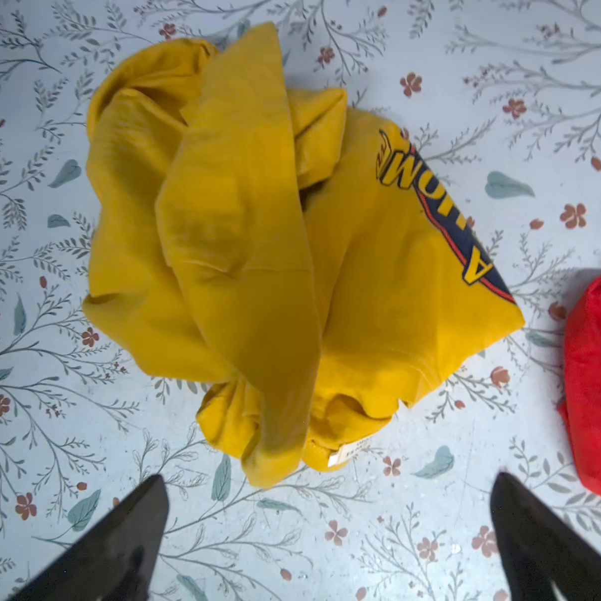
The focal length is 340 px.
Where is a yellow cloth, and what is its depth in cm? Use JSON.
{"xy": [295, 276], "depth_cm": 14.1}
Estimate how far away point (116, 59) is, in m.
0.292
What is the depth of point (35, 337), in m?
0.272
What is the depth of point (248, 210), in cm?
15.4
